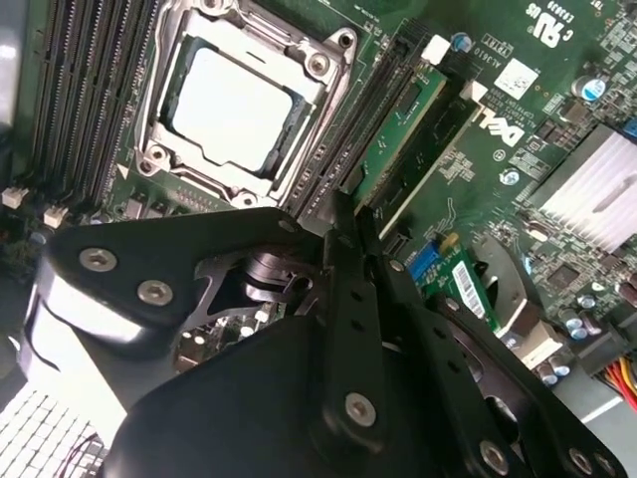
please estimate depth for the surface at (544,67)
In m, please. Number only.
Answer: 0.154
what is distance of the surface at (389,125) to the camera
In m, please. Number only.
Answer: 0.163
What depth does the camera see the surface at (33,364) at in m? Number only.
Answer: 0.083
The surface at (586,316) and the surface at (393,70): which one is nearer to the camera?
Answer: surface at (393,70)
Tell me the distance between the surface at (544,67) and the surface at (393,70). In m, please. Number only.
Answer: 0.060
